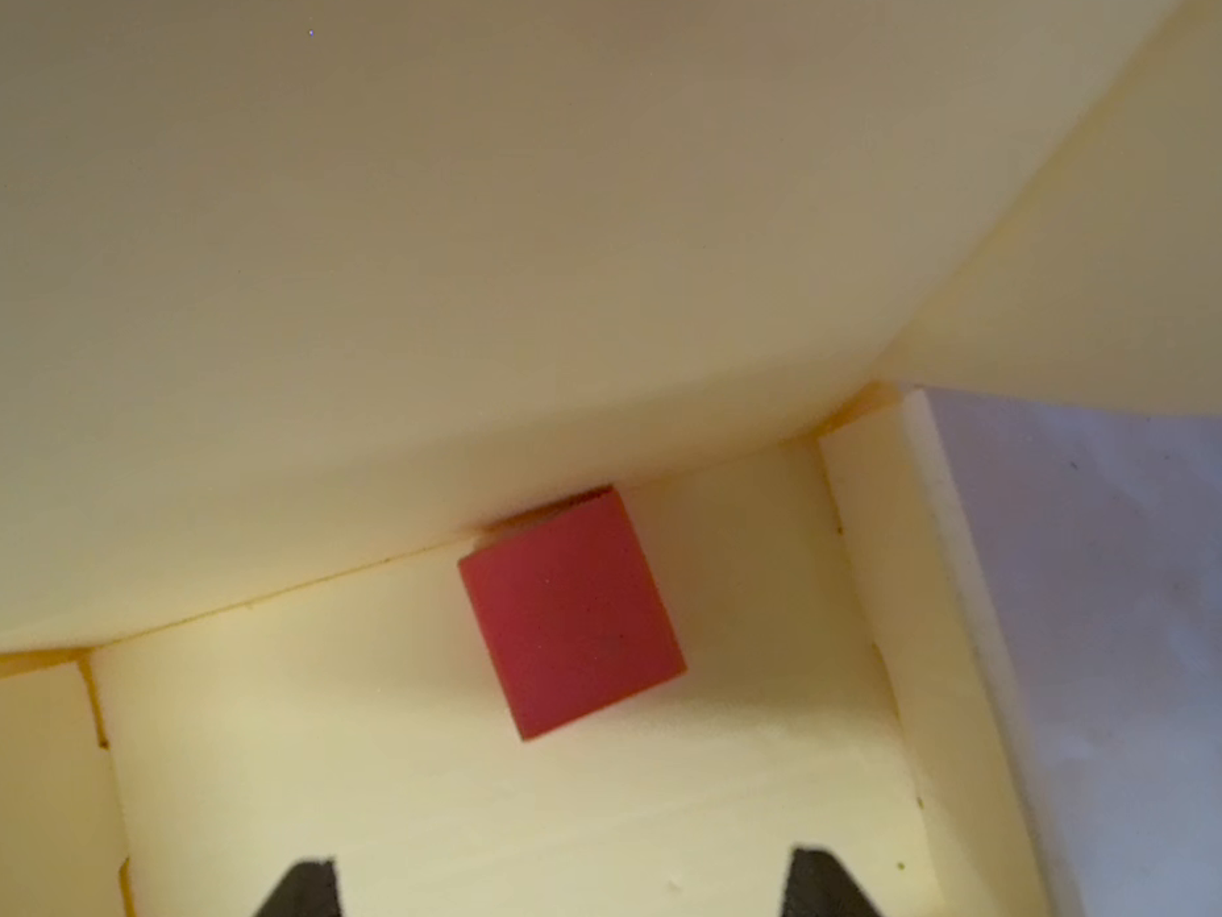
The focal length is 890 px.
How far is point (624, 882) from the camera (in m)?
0.156
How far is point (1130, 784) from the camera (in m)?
0.152
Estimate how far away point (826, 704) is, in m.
0.157
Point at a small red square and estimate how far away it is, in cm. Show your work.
Pixel: (556, 584)
Edges: (487, 647), (653, 580)
Apparent size = √((653 - 487)² + (647 - 580)²) = 179 px
Actual size ≈ 2.9 cm
Distance from the camera = focal length × actual size / apparent size = 890 × 2.9 / 179 = 14.4 cm
